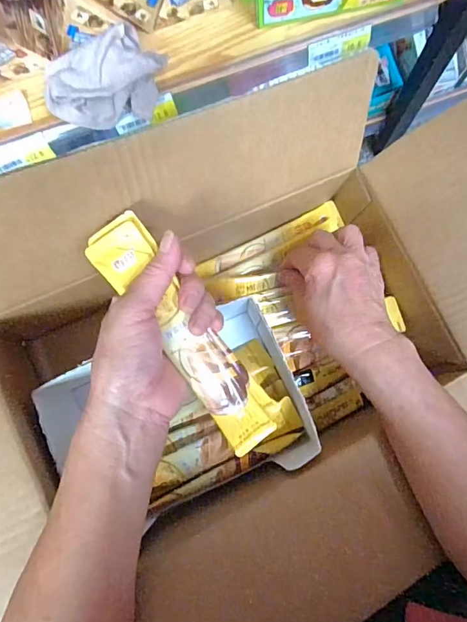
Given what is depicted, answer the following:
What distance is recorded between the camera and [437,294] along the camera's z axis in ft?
1.26

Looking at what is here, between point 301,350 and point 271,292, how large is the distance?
0.06 meters

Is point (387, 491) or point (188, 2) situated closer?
point (387, 491)

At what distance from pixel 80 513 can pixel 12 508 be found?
7.9 cm

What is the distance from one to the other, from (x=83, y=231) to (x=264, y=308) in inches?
7.39

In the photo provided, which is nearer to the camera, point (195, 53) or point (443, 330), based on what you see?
point (443, 330)

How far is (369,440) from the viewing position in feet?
1.14

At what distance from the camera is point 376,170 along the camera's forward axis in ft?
1.31

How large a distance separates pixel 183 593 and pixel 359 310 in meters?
0.24

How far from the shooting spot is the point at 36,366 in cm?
42.9

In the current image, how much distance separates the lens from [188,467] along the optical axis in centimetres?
37.7

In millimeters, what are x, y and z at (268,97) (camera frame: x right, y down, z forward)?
(24, -146, 302)

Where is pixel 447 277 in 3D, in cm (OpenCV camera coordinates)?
(18.5, -2.9, 37.9)

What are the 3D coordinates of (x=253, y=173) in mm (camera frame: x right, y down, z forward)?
(15, -106, 344)

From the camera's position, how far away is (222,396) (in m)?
0.31

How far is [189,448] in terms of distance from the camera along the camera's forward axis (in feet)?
1.23

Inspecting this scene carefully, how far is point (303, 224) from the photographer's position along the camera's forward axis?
0.46m

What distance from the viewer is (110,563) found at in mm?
262

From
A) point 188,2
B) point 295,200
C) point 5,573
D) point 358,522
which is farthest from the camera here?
point 188,2

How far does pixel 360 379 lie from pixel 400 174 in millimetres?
188

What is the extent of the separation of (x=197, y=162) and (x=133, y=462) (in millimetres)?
203

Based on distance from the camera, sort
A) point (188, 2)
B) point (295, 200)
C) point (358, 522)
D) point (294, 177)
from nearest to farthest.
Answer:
point (358, 522), point (294, 177), point (295, 200), point (188, 2)

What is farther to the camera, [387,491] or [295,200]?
[295,200]
